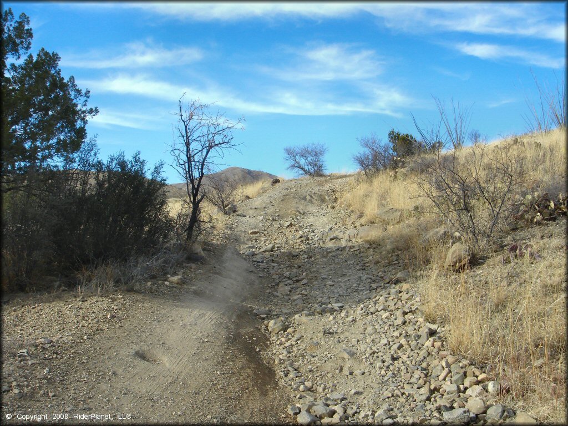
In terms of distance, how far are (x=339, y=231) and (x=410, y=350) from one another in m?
5.42

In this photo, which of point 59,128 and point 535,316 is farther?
point 59,128

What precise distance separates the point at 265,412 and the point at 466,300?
9.38 ft

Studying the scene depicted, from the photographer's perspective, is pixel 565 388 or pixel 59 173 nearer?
pixel 565 388

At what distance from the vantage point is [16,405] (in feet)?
11.8

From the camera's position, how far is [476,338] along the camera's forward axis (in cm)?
451

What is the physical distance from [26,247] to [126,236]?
1475 millimetres

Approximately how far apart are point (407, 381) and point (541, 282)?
222 cm

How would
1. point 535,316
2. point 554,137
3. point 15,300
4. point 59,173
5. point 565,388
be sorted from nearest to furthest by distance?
1. point 565,388
2. point 535,316
3. point 15,300
4. point 59,173
5. point 554,137

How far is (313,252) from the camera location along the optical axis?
30.5ft

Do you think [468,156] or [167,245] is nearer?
[167,245]

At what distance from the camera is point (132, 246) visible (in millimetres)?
7121

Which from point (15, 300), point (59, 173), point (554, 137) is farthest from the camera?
point (554, 137)

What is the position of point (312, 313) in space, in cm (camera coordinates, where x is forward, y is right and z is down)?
(641, 43, 153)

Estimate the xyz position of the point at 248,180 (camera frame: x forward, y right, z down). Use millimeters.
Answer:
(28953, -2438, -2246)

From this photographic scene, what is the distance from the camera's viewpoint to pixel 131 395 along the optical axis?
3977mm

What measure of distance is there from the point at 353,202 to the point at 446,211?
3940mm

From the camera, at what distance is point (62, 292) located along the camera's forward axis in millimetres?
6008

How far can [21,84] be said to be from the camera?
716cm

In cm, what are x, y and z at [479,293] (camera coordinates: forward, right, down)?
(545, 255, 105)

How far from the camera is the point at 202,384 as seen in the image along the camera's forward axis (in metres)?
4.36

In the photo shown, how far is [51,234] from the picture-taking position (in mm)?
6434

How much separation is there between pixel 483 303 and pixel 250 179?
25224mm
